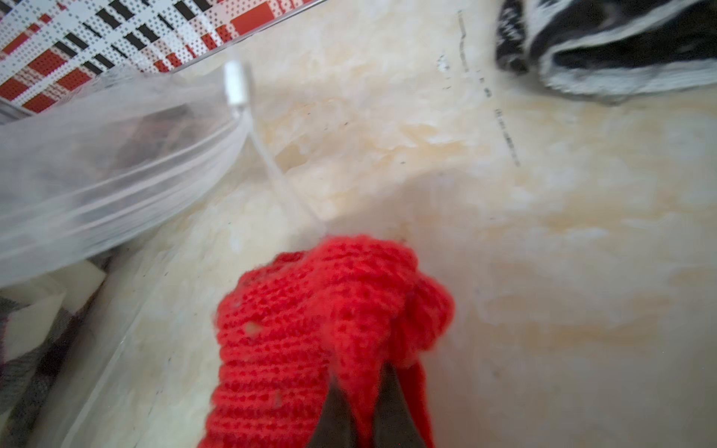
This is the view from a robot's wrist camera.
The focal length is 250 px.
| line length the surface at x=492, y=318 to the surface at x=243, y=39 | 460 millimeters |
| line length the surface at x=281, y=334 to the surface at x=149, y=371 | 172 millimeters |
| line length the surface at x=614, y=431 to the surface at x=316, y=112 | 263 millimeters |
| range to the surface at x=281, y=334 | 105 millimeters |
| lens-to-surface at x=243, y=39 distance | 376 millimeters |
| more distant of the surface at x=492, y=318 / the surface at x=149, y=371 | the surface at x=149, y=371 |
